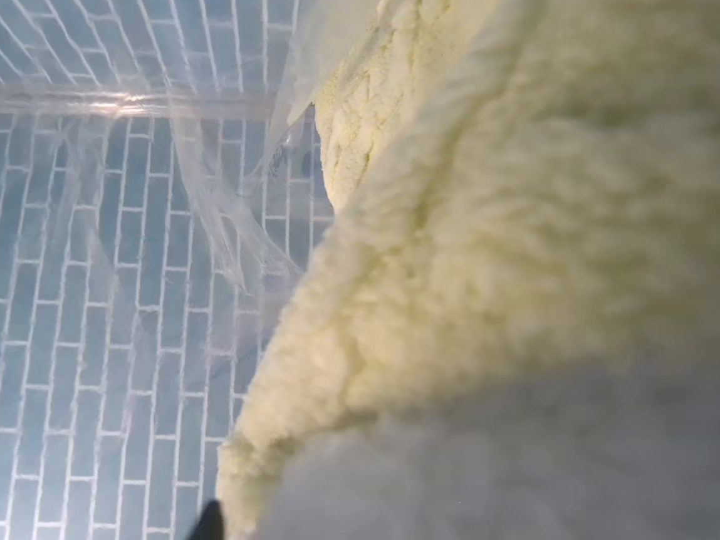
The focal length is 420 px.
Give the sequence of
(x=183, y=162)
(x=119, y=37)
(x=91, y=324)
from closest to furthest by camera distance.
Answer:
(x=119, y=37) → (x=91, y=324) → (x=183, y=162)

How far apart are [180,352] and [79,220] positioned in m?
0.266

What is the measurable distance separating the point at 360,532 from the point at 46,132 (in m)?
0.809

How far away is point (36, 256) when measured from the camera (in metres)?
0.588

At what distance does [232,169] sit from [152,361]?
32.4 cm

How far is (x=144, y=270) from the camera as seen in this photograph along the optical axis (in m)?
0.629

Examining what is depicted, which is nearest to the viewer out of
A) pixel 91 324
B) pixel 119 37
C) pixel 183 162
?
pixel 119 37

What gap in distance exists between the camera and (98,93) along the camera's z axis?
2.099ft

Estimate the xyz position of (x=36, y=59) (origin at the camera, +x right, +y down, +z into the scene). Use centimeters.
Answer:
(-49.2, -30.2, 55.3)

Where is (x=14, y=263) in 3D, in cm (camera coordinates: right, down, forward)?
(-55.5, -1.0, 57.8)

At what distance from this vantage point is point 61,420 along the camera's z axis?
1.848 ft

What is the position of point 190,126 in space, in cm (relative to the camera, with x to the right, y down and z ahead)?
(-29.2, -23.0, 68.2)

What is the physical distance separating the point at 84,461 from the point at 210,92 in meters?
0.589

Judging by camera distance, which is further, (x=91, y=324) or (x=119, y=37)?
(x=91, y=324)

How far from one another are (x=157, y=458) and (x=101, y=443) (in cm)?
8.9

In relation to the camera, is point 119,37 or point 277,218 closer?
point 119,37

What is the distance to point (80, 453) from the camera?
1.849 feet

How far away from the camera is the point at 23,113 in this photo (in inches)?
24.21

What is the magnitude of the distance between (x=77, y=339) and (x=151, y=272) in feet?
0.498

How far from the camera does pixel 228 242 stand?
670 millimetres

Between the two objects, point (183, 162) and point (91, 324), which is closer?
point (91, 324)

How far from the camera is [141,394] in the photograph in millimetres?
599

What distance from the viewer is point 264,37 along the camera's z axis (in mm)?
576
